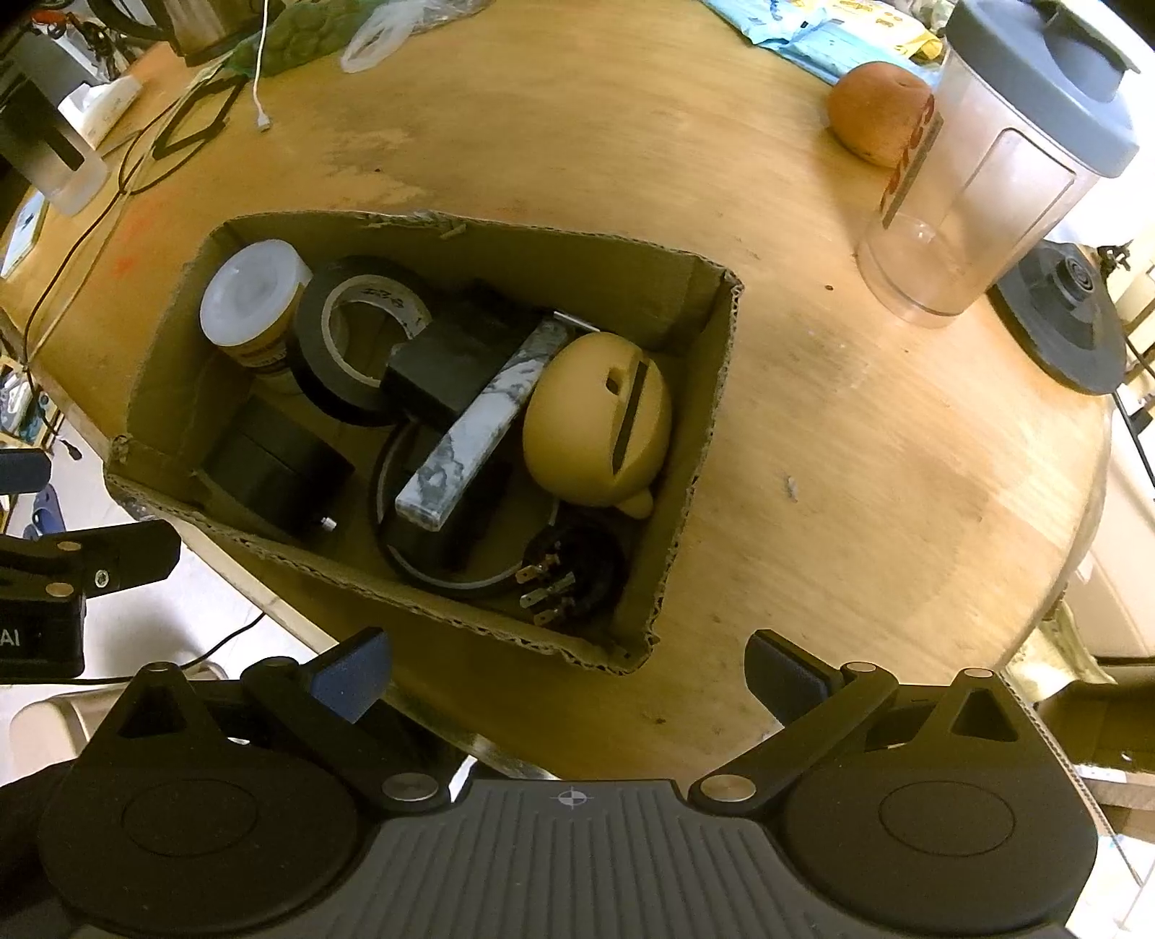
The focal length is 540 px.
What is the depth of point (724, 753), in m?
0.204
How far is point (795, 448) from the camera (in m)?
0.231
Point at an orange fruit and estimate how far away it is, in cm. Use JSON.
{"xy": [880, 112], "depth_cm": 22.6}
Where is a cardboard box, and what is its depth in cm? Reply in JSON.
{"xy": [714, 376], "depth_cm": 16.1}
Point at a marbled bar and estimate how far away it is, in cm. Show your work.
Location: (476, 433)
Endpoints: (465, 409), (504, 435)
Apparent span = √((504 - 465)² + (435 - 409)²) = 47 px
Real span ≈ 1.6 cm
Depth = focal length × real span / apparent span = 540 × 1.6 / 47 = 18.4 cm
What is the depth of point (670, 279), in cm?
18.5
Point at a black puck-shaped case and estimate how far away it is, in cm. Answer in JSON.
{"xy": [278, 470], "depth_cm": 18.2}
